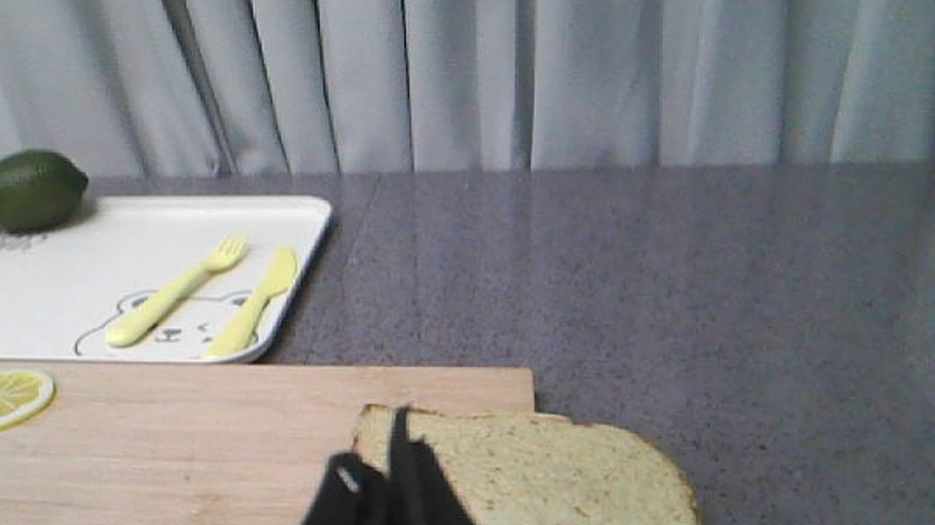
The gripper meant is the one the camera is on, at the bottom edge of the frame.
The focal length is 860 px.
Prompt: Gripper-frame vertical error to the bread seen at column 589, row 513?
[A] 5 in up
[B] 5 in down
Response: [B] 5 in down

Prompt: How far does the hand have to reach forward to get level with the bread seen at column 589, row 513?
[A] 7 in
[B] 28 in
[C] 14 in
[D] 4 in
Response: [A] 7 in

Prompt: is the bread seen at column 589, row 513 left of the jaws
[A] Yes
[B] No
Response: [B] No

